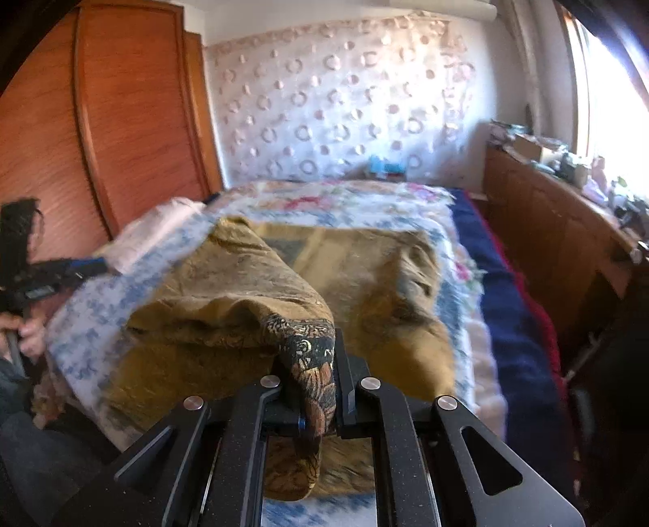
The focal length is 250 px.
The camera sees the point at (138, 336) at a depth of 21 centimeters.
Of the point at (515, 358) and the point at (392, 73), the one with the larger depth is the point at (392, 73).
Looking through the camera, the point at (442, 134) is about 162 centimeters away.
